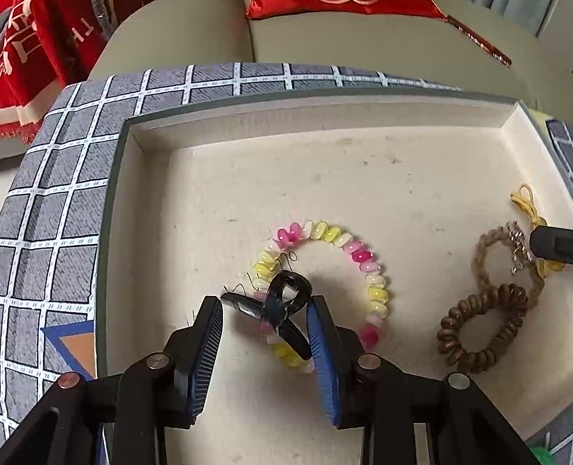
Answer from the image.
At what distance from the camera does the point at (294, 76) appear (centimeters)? 21.2 centimetres.
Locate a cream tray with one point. (311, 167)
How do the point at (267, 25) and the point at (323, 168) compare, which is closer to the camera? The point at (323, 168).
